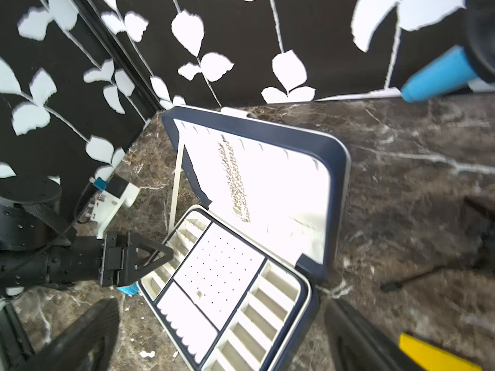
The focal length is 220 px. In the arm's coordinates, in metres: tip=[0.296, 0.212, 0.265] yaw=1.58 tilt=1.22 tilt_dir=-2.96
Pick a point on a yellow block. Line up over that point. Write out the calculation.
Yellow block: pixel (433, 359)
Going straight down, the gripper lands at: (307, 358)
Gap right in the picture ≈ 0.123 m
Gap up in the picture ≈ -0.005 m
Picture right, in the arm's axes = (cos(yaw), sin(yaw)) = (cos(1.58), sin(1.58)) = (-0.009, 1.000)
Picture up, in the arm's axes = (-sin(yaw), cos(yaw)) = (-1.000, -0.009)
Move = gap right × picture right + gap up × picture up = 0.123 × (-0.009, 1.000) + (-0.005) × (-1.000, -0.009) = (0.004, 0.123) m
Target = tip + move = (0.296, 0.212) + (0.004, 0.123) = (0.300, 0.335) m
Length of the move = √(0.004² + 0.123²) = 0.123 m
Already lined up (within 0.02 m)? 0.123 ≥ 0.02, so no
